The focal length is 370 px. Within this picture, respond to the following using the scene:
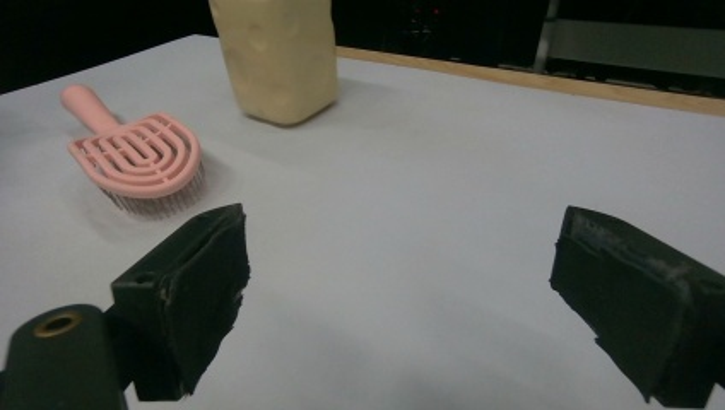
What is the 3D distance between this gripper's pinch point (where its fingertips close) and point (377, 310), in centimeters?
8.7

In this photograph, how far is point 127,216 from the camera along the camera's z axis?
0.256m

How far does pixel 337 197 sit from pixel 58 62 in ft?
3.905

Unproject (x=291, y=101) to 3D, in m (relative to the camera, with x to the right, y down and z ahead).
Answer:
(-0.061, -0.090, 0.326)

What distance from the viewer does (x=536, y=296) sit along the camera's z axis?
18.6 cm

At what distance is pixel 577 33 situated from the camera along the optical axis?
141.0 cm

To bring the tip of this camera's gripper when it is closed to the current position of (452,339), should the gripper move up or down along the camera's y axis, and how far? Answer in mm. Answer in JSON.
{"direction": "down", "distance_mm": 56}

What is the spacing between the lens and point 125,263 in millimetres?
221

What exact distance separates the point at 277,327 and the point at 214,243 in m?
0.120

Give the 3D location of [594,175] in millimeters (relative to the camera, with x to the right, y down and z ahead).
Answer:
(164, -21, 261)

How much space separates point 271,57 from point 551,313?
0.875 feet

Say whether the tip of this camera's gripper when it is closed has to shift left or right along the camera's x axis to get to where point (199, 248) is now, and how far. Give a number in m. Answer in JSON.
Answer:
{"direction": "left", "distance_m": 0.040}

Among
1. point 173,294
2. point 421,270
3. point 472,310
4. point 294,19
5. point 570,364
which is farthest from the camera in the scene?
point 294,19

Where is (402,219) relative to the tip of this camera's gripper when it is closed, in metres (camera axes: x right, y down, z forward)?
(0.017, 0.003, 0.125)

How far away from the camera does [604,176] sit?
0.849 feet

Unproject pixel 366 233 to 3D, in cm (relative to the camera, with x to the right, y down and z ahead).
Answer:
(0.3, 1.8, 22.9)

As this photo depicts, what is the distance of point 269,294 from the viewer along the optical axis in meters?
0.198

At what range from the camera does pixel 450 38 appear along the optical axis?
1.754 m

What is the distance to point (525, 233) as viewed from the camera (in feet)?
0.725

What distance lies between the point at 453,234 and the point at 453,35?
1.758 m

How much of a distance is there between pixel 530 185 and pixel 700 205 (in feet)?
0.321

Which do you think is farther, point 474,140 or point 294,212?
point 474,140

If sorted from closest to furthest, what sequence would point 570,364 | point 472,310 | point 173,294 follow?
point 173,294 → point 570,364 → point 472,310

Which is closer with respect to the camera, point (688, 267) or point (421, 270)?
point (688, 267)

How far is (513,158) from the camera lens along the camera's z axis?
284 millimetres

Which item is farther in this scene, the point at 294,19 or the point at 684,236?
the point at 294,19

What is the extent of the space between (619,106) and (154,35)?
135.6 centimetres
